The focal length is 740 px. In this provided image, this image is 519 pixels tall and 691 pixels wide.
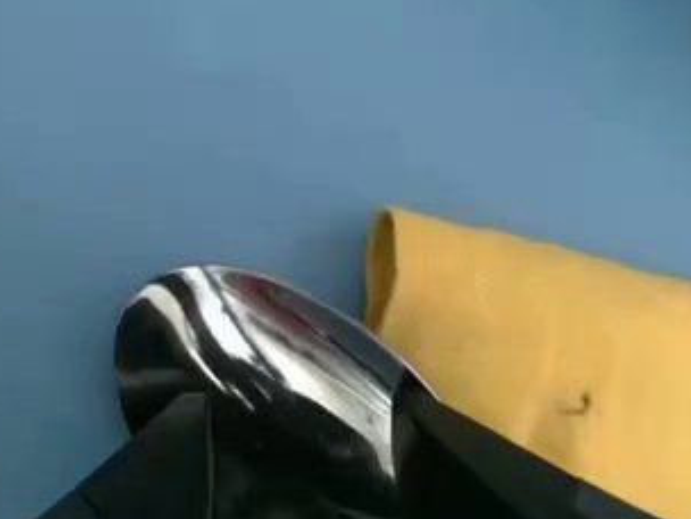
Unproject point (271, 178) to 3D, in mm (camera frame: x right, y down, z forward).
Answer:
(-13, -14, 125)

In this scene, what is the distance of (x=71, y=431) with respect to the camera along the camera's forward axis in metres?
0.105

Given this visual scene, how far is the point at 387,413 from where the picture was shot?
11.1 centimetres

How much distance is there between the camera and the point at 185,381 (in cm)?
10.6

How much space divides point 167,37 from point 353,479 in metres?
0.075

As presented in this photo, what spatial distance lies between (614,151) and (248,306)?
93 mm

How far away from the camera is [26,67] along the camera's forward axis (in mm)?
106

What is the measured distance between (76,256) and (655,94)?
0.128 metres

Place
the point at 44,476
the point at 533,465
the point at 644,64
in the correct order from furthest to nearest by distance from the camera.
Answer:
the point at 644,64 → the point at 44,476 → the point at 533,465

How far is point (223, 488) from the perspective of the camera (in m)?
0.107

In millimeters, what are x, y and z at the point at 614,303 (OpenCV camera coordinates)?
(49, 8, 147)

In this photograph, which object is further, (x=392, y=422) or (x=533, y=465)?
(x=392, y=422)

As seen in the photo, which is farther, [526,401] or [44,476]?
[526,401]

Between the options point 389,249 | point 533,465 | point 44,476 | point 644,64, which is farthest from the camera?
point 644,64

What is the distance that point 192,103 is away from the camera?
0.119 metres

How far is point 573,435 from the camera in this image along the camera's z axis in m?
0.139

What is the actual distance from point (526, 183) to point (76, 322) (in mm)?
91

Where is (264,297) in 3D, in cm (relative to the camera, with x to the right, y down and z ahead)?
(-1.2, 0.6, 10.9)

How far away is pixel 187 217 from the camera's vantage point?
0.384 ft

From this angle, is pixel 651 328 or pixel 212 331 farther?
pixel 651 328

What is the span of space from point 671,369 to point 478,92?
0.065 metres

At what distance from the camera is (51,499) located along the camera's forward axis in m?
0.103
